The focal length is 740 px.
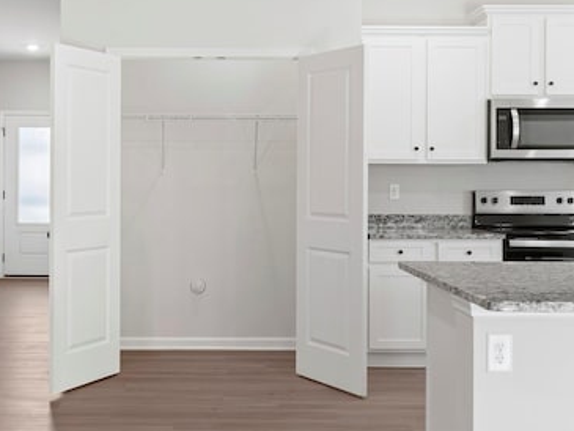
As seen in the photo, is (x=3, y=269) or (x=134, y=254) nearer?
(x=134, y=254)

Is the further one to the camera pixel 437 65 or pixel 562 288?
pixel 437 65

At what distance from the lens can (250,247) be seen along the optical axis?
5555mm

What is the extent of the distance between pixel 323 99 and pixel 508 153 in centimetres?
151

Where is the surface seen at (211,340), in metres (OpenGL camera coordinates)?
(-0.56, -0.93, -5.51)

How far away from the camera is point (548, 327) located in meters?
2.32

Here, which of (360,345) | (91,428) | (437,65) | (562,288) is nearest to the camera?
(562,288)

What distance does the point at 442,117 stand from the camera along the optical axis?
5.30 meters

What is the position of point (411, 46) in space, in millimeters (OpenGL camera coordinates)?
(854, 1174, -5239)

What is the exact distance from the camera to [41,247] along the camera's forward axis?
9.58 meters

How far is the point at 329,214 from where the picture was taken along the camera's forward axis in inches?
182

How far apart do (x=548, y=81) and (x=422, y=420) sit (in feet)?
8.78

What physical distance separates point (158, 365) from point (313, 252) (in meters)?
1.33

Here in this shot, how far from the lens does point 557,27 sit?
17.6ft

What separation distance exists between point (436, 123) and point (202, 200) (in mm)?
1767

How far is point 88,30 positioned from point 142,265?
5.75 ft

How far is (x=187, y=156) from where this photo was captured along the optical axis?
18.0 ft

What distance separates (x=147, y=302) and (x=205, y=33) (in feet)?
6.60

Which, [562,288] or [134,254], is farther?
[134,254]

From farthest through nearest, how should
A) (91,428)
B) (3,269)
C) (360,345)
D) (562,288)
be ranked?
1. (3,269)
2. (360,345)
3. (91,428)
4. (562,288)

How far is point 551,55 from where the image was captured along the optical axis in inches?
211

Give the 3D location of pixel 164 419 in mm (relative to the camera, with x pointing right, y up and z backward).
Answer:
(-643, -1066, -3866)

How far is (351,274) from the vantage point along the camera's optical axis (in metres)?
4.49
